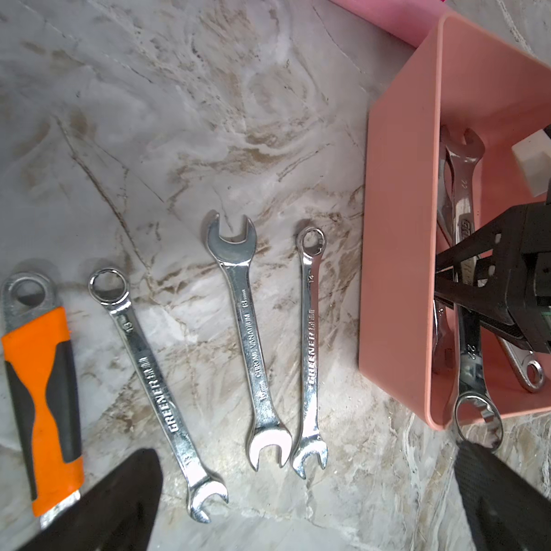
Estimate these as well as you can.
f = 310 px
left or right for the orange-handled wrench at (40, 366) Left.
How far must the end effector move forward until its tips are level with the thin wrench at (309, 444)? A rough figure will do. Approx. 4in.
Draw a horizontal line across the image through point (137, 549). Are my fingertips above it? Yes.
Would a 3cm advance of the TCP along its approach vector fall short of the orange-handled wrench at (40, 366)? yes
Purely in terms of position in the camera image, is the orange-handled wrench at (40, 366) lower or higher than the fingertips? Higher.
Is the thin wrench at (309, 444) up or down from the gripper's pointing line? Down.
